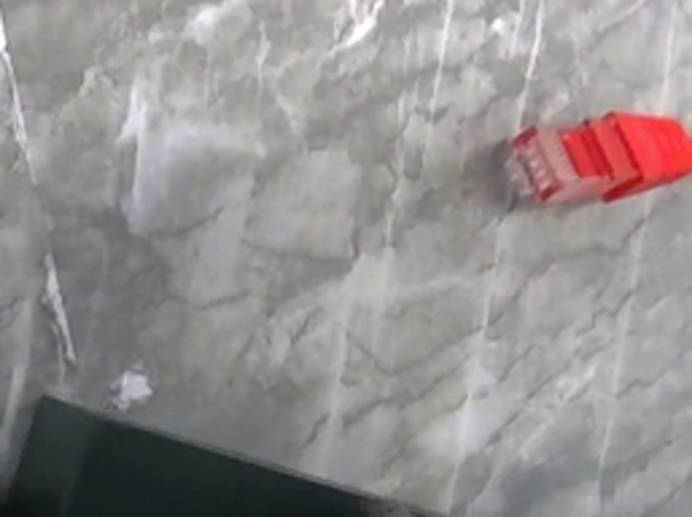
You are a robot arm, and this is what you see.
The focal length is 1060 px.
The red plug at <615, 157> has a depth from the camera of 7.2 in.
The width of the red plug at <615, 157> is 0.6 in.
